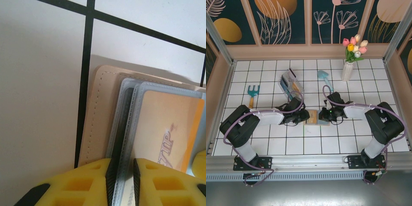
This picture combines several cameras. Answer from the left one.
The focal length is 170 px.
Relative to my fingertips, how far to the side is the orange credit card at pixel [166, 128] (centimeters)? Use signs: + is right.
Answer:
2.8
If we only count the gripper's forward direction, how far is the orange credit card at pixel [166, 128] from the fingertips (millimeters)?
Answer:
21
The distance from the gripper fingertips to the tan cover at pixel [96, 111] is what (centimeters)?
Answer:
3.4
